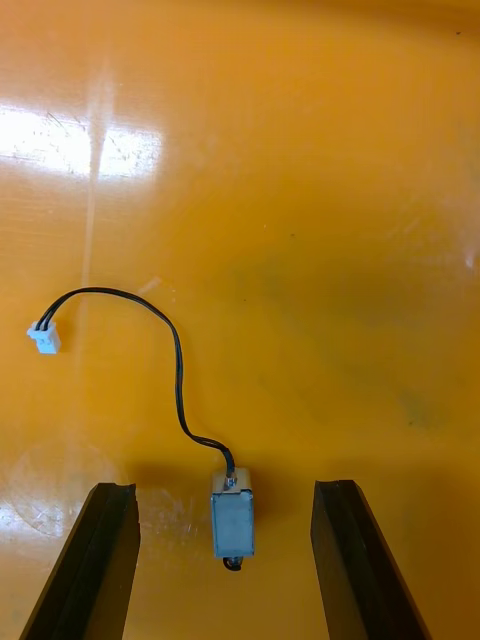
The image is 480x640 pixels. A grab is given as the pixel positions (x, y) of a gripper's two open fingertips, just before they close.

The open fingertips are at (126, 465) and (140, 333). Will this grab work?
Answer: No

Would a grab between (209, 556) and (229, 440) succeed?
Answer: Yes

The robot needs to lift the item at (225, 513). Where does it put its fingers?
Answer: [[170, 505], [290, 498]]

